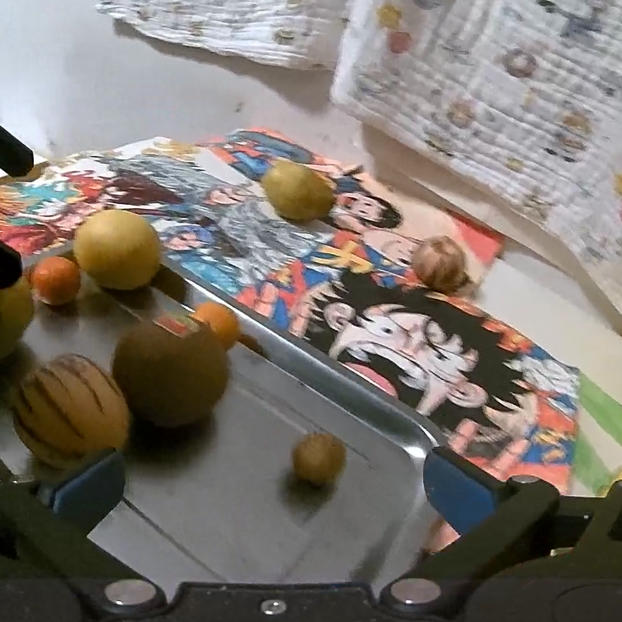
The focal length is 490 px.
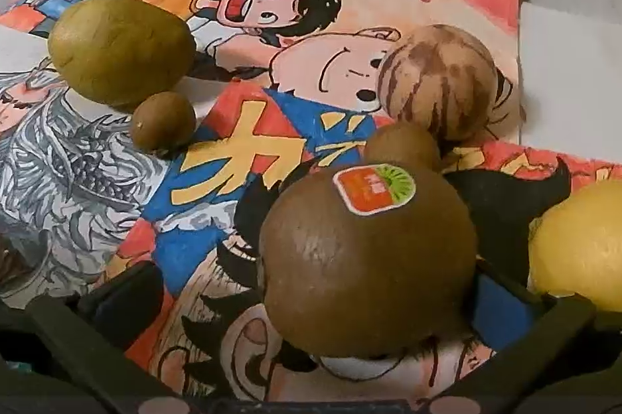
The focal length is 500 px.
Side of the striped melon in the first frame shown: left.
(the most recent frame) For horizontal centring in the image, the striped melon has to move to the left.
